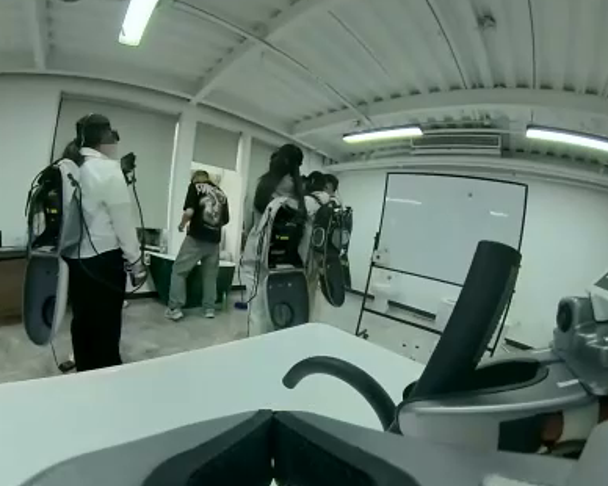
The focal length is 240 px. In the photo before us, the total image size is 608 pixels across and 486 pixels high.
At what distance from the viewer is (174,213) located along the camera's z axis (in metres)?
2.83

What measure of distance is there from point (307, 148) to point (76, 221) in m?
4.07

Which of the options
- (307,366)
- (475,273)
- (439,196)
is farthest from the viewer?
(439,196)

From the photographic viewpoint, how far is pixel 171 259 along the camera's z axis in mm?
2200

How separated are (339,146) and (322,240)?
10.757 ft

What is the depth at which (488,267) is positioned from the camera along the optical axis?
0.12 metres

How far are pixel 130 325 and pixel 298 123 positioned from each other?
3644 millimetres

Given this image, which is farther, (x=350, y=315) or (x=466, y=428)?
(x=350, y=315)

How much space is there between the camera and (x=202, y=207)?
2.09 metres

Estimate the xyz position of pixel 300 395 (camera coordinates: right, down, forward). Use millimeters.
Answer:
(-1, 430, 583)

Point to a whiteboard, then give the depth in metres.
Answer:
[447,237], 1.823 metres

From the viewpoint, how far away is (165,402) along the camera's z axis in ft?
1.46

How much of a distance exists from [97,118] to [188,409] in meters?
1.27

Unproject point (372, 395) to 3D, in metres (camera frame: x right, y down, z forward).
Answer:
(0.076, 0.153, 0.211)

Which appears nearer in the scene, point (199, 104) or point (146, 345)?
point (146, 345)

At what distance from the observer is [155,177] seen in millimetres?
2721

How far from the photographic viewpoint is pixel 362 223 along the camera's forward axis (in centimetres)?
438.6

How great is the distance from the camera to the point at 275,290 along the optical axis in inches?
52.48
